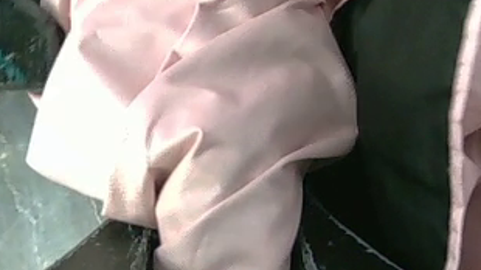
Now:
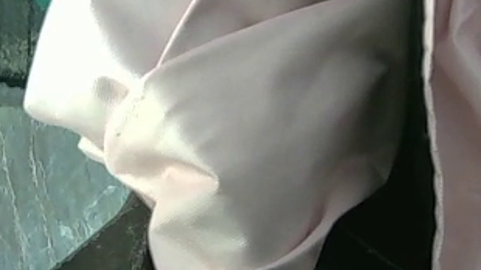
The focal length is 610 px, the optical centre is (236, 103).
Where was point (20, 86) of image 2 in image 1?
moved
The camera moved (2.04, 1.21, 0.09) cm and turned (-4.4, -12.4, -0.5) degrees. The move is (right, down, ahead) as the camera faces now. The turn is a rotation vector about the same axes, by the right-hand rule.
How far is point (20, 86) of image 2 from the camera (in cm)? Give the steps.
In image 1: it moved, so can't triangulate
Depth by eye ≈ 8.9 cm
